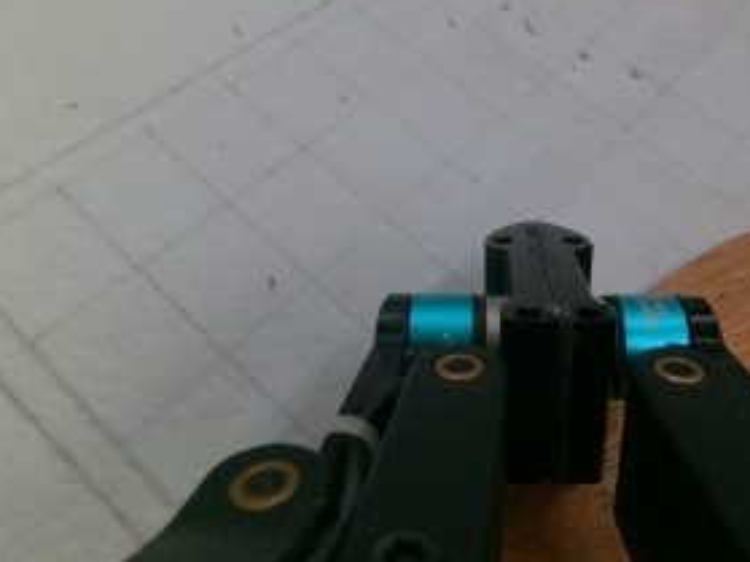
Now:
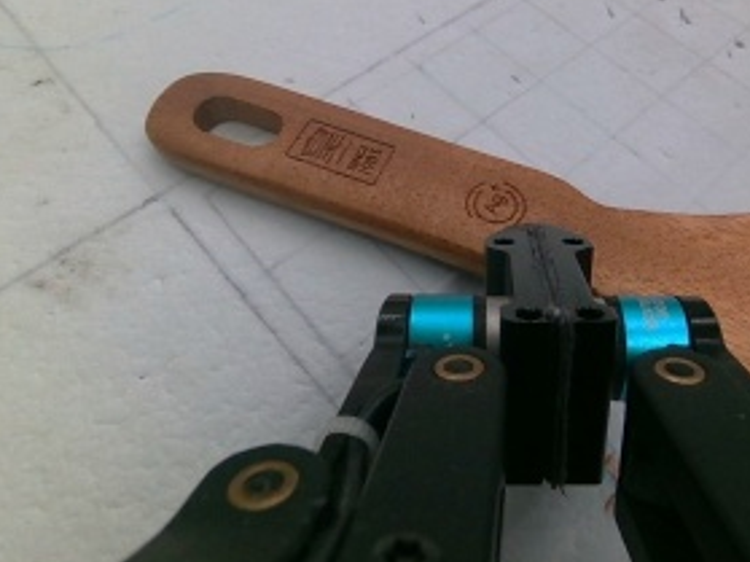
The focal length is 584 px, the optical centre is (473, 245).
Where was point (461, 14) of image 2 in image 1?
[284, 25]
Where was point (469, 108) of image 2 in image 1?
[288, 134]
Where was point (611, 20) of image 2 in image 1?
[451, 31]
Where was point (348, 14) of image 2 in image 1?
[149, 25]
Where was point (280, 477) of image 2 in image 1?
on the gripper
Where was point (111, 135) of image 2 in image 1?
out of view
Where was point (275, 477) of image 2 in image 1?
on the gripper
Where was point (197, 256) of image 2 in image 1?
out of view
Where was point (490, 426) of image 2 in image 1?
on the gripper
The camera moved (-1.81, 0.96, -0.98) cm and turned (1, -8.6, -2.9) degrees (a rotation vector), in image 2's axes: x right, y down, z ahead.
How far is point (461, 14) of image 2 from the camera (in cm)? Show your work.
Same point in image 1: (284, 25)
Lens distortion: small
With the camera's turn undone = (284, 25) rotated by (-1, 8.6, 2.9) degrees = (388, 37)
Shift in x = 388 − 461 = -73 px
Pixels from centre = 388 − 473 = -85 px
Depth = (focal length × move right − pixels from centre × move ahead) ÷ shift = (584 × (-1.81) − (-85) × (-0.98)) ÷ (-73) = (-1057.04 − 83.3) ÷ (-73) = -1140.34 ÷ (-73) = 15.6 cm
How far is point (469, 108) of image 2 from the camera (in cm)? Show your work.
Same point in image 1: (288, 134)
Lens distortion: small
With the camera's turn undone = (288, 134) rotated by (-1, 8.6, 2.9) degrees = (386, 141)
Shift in x = 386 − 469 = -83 px
Pixels from centre = 386 − 473 = -87 px
Depth = (focal length × move right − pixels from centre × move ahead) ÷ shift = (584 × (-1.81) − (-87) × (-0.98)) ÷ (-83) = (-1057.04 − 85.26) ÷ (-83) = -1142.3 ÷ (-83) = 13.8 cm
